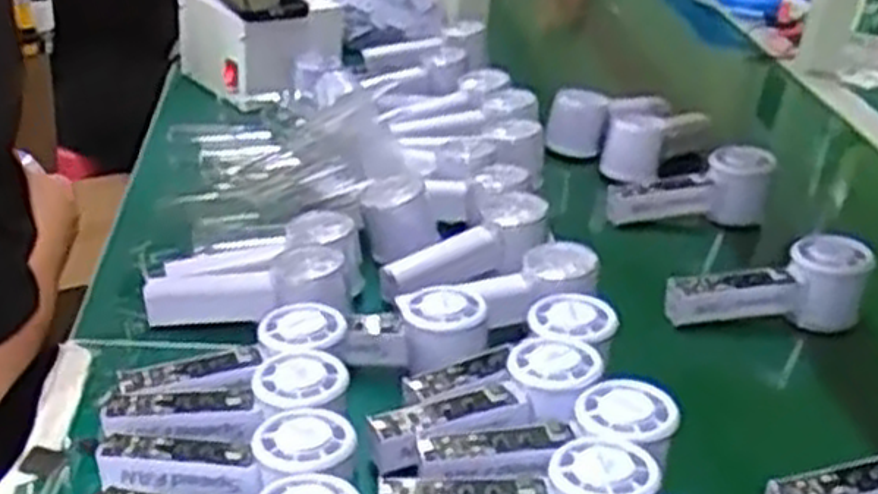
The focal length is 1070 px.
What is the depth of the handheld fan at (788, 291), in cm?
83.5
